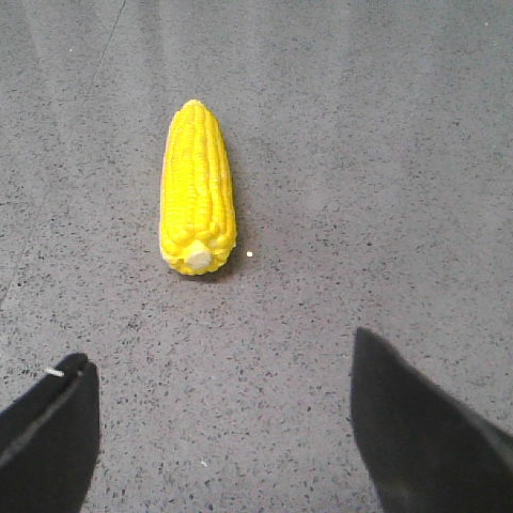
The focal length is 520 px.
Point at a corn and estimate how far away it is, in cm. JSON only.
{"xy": [196, 214], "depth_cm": 31.6}
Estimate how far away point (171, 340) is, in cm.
31.1
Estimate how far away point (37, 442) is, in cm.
8.3
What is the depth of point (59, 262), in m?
0.355
